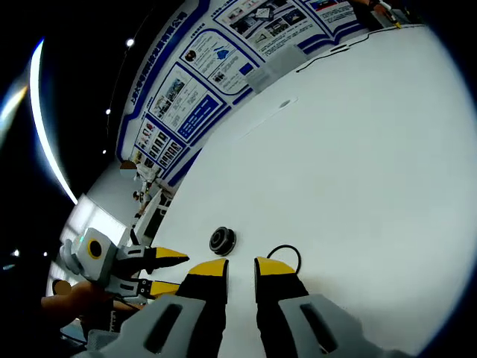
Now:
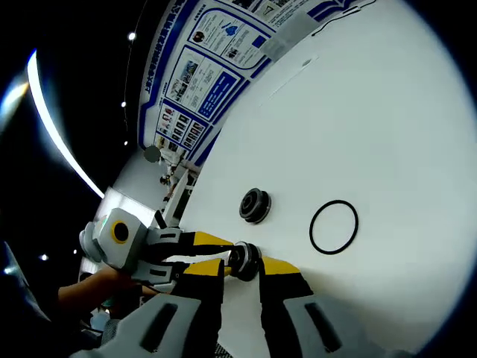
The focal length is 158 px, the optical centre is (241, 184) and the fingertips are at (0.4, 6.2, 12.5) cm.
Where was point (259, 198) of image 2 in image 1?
[226, 235]
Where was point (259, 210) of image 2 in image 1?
[226, 245]
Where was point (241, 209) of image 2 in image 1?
[210, 243]
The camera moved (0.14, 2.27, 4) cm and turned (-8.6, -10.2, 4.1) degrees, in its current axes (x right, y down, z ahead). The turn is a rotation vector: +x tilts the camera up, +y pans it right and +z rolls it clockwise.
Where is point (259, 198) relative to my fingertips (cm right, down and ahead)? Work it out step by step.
Same point in image 1: (226, 235)
Lens distortion: too large to triangulate
Depth by eye ≈ 18.3 cm
Right of the camera = (x − centre x) × depth / focal length = (259 − 241) × 18.3 / 158 = 2.1 cm
Down from the camera = (y − centre y) × depth / focal length = (198 − 184) × 18.3 / 158 = 1.6 cm
From the fingertips = (right, down, depth) − fingertips = (2.1, 1.6, 18.3) − (0.4, 6.2, 12.5) = (1.7, -4.6, 5.8) cm
Between the fingers? no
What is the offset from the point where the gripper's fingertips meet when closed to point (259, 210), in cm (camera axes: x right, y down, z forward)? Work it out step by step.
Same point in image 1: (226, 245)
Lens distortion: small
Without the rotation = (226, 245) rotated by (8.6, 10.2, -4.1) degrees = (258, 219)
Shift in y = 219 − 210 = 9 px, too small to triangulate
Depth by eye ≈ 18.2 cm
Right of the camera = (x − centre x) × depth / focal length = (259 − 241) × 18.2 / 158 = 2.1 cm
Down from the camera = (y − centre y) × depth / focal length = (210 − 184) × 18.2 / 158 = 3.0 cm
From the fingertips = (right, down, depth) − fingertips = (2.1, 3.0, 18.2) − (0.4, 6.2, 12.5) = (1.7, -3.2, 5.7) cm
Between the fingers? no
